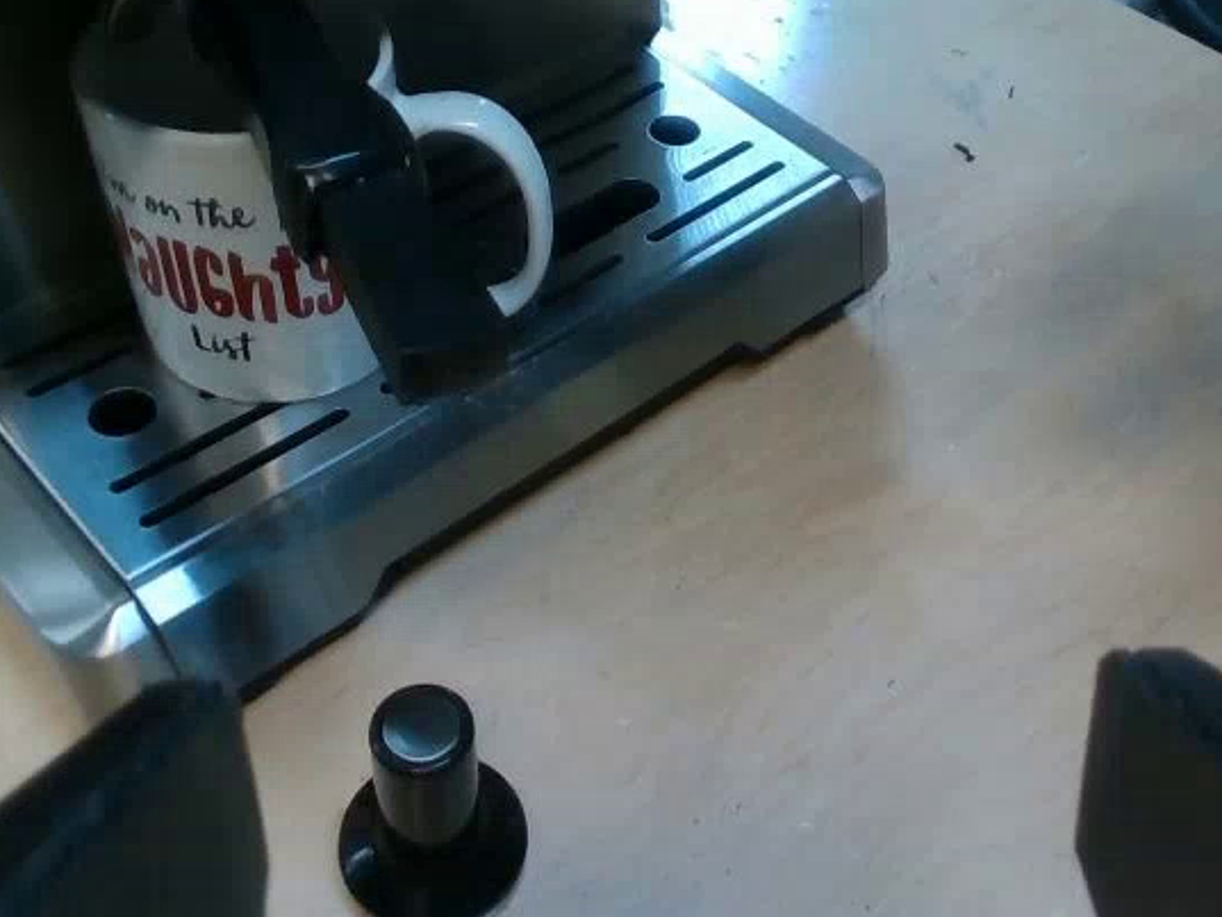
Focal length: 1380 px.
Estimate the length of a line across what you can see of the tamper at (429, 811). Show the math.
True span ≈ 4.6 cm
Edges: (360, 791), (526, 839)
Span in the image = √((526 - 360)² + (839 - 791)²) = 173 px
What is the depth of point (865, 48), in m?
0.64
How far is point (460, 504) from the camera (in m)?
0.41
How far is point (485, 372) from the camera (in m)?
0.24
